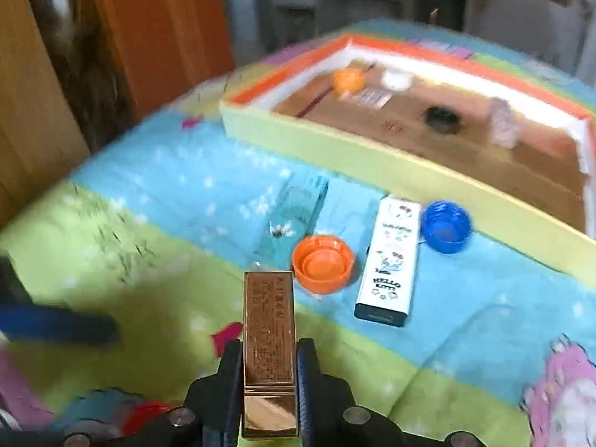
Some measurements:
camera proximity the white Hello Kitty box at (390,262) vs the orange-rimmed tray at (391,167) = The white Hello Kitty box.
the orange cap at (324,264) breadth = 3.1 cm.
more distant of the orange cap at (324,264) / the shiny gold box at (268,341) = The orange cap.
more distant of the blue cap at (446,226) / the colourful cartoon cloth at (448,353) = The blue cap.
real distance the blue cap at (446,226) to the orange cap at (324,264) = 7.5 cm.
